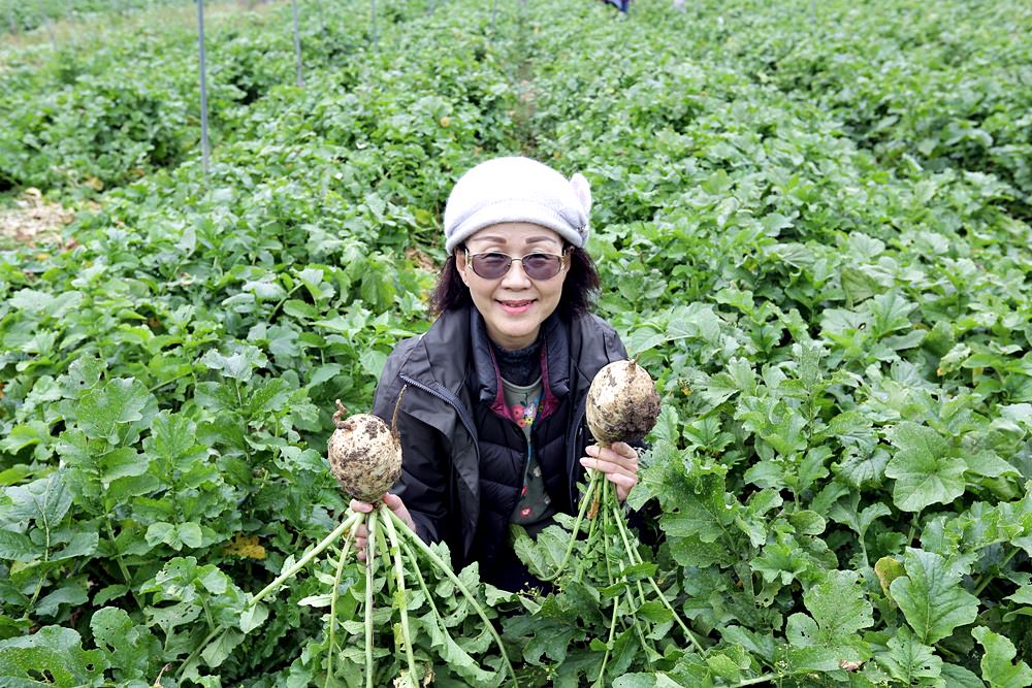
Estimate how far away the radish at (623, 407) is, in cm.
164.5
